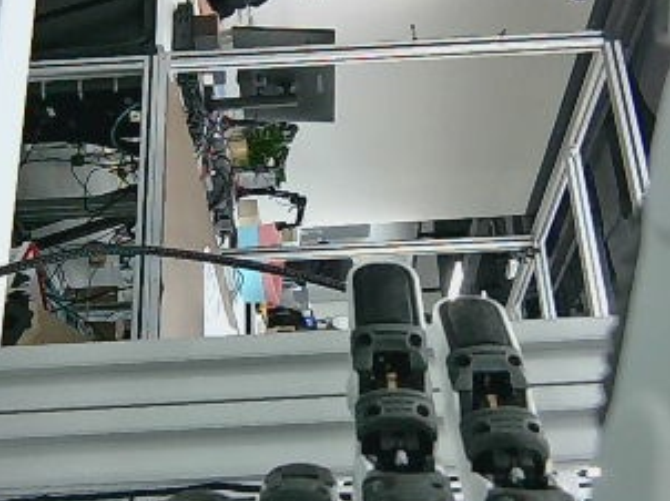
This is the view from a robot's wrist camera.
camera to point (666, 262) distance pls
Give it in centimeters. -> 7 centimeters, roughly.
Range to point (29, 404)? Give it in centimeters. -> About 44 centimeters.
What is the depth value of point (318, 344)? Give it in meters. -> Around 0.45 meters.
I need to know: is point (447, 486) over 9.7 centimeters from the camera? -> yes
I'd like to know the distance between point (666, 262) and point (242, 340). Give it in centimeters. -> 39 centimeters
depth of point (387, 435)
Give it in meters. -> Roughly 0.20 meters.
